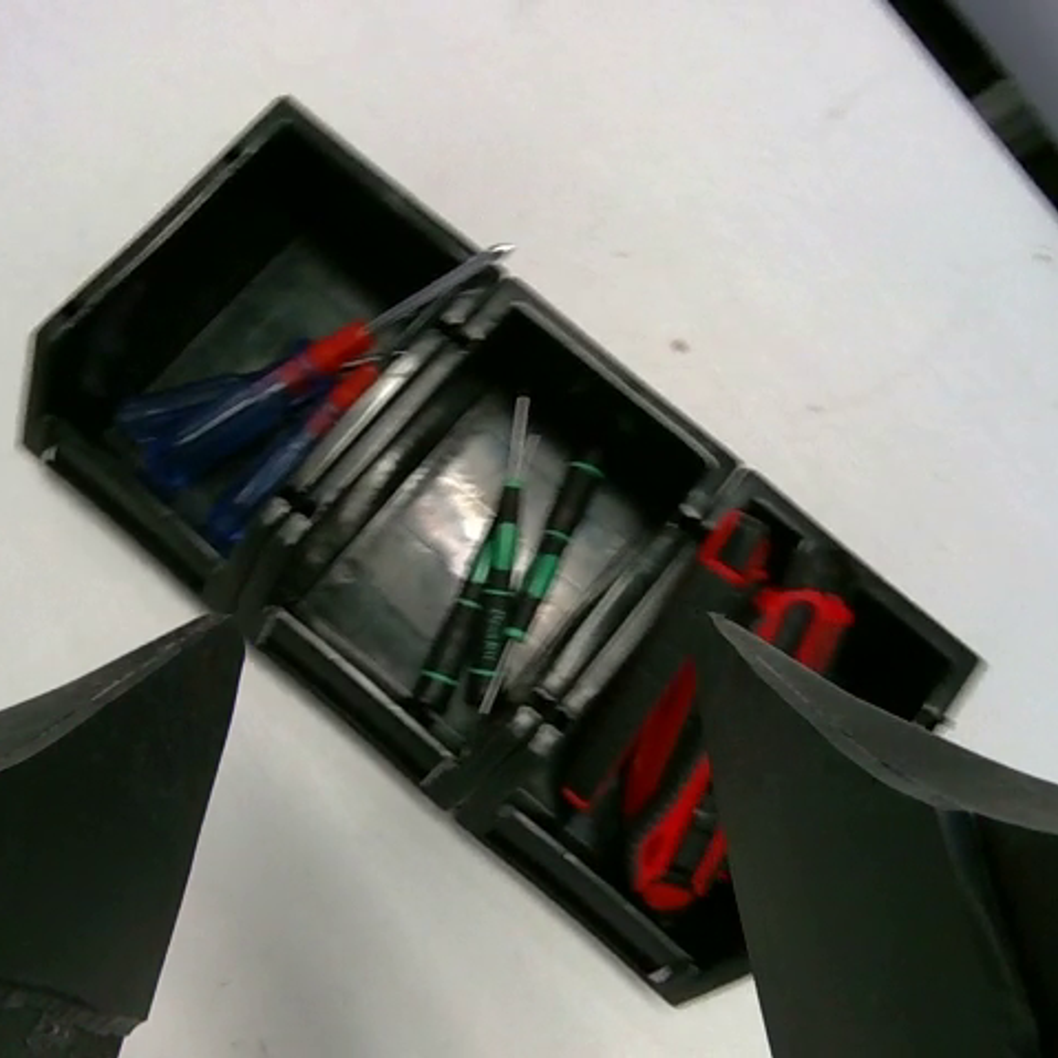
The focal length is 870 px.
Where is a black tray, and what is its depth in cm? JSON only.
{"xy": [288, 241], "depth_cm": 41.6}
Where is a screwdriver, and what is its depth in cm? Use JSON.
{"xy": [219, 431], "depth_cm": 37.2}
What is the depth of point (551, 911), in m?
0.38
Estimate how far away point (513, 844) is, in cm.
34.9
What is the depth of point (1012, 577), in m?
0.42
